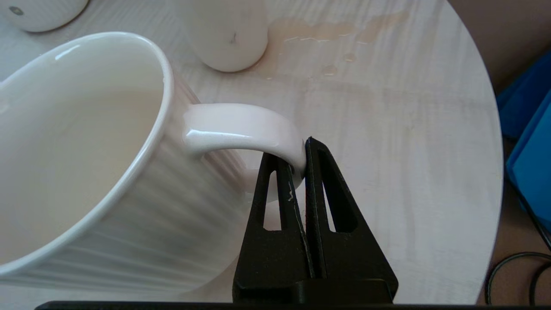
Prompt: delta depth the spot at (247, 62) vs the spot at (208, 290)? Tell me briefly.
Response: My estimate is 59 mm.

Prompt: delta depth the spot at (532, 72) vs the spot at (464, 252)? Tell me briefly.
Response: My estimate is 244 mm.

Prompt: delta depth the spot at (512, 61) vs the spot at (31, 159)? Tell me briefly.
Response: My estimate is 365 mm.

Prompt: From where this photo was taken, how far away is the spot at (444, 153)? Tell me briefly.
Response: 190 mm from the camera.

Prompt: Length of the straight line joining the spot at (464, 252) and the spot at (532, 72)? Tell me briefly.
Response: Straight line: 406 mm.

